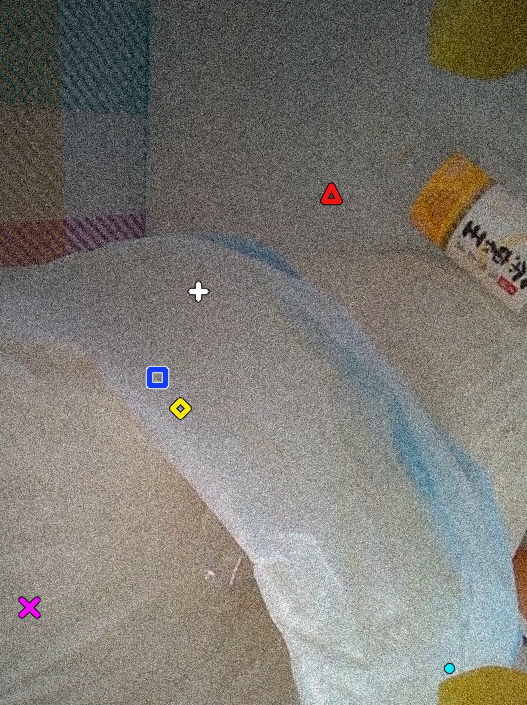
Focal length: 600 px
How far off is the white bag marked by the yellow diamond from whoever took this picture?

Somewhere near 5.7 inches.

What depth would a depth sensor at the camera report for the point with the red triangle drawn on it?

17.4 inches or so.

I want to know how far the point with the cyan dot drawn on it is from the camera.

Around 6.2 inches.

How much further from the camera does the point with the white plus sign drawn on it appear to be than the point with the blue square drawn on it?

Estimated 1.3 inches.

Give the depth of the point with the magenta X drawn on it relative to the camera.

Looks like 12.9 inches.

